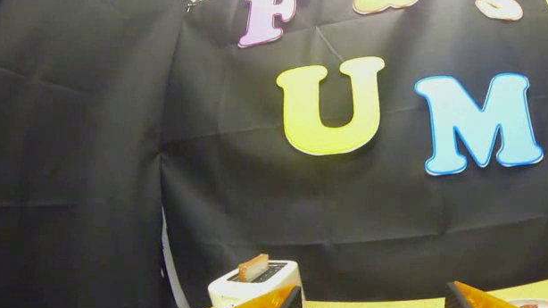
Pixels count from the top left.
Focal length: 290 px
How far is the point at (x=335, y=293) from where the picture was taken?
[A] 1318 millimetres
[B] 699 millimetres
B
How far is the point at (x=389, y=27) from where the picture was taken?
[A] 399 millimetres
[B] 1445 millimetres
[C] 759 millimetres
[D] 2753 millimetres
C
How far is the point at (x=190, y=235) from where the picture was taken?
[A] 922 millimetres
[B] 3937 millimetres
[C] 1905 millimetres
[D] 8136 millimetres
A
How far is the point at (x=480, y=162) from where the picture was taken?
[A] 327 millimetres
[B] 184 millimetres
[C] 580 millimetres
C
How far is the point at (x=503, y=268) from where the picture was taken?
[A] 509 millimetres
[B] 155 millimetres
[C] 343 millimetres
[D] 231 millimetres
A
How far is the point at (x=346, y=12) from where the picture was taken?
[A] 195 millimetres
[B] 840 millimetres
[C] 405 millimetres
B
